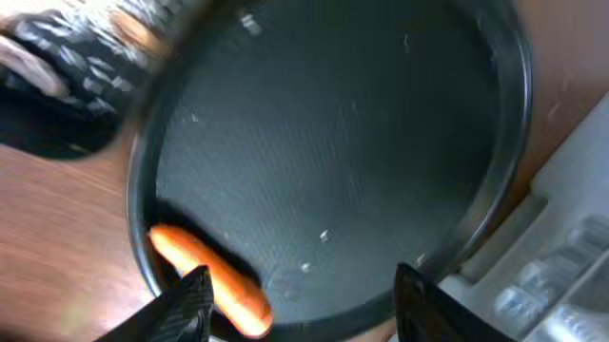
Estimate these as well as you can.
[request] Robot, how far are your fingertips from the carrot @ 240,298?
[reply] Around 6.2 inches, I'd say.
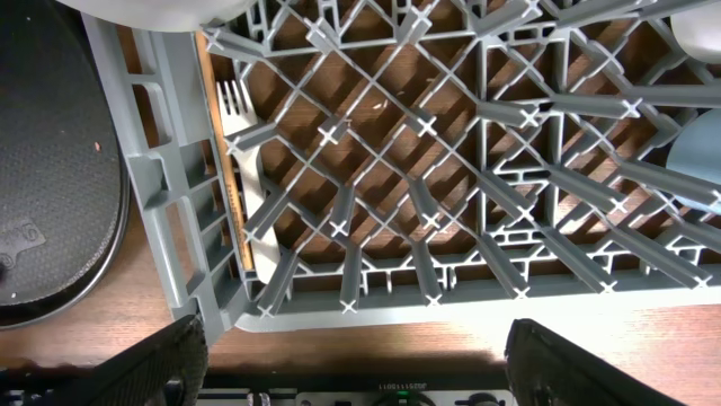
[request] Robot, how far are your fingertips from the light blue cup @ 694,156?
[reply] Around 10.7 inches, I'd say.
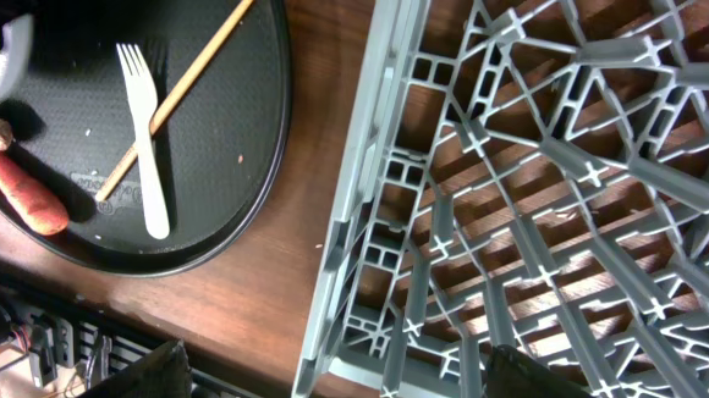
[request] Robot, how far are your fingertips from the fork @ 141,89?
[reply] Around 11.9 inches, I'd say.
